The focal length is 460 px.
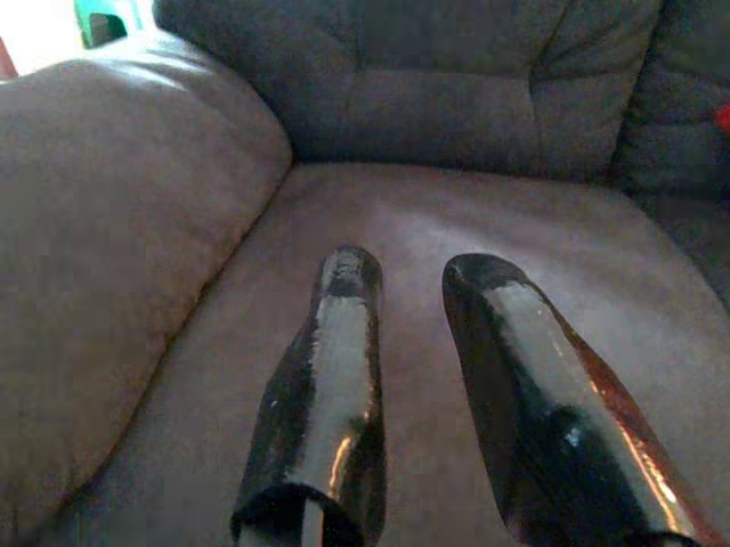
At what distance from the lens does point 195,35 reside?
0.584 metres

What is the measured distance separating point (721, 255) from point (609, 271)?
162 millimetres

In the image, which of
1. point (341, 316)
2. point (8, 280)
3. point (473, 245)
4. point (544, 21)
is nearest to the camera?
point (341, 316)

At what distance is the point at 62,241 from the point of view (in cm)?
28.1

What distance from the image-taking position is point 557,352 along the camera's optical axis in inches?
2.43

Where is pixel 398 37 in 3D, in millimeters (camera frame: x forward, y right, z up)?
(561, 41, 279)

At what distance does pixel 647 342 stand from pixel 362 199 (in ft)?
0.990

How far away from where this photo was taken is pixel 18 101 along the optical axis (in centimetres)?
34.7

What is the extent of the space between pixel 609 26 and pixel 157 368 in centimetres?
62.3

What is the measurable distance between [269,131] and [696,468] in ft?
1.722

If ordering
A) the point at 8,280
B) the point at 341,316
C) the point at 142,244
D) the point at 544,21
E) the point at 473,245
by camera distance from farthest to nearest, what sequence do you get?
the point at 544,21, the point at 473,245, the point at 142,244, the point at 8,280, the point at 341,316

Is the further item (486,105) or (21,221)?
(486,105)

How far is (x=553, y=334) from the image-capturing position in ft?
0.211

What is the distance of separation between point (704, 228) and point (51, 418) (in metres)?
0.648

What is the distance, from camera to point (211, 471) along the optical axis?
0.281 m

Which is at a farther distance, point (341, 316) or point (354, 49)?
point (354, 49)

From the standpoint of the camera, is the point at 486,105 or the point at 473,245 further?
the point at 486,105

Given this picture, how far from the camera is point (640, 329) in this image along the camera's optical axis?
0.363 m

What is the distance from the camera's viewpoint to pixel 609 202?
1.867ft

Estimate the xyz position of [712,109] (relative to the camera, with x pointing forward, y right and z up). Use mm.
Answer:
(571, 435, 193)

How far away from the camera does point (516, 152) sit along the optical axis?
0.597 m

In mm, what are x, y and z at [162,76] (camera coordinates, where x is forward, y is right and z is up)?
(487, -217, 200)

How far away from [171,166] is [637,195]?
58.4cm
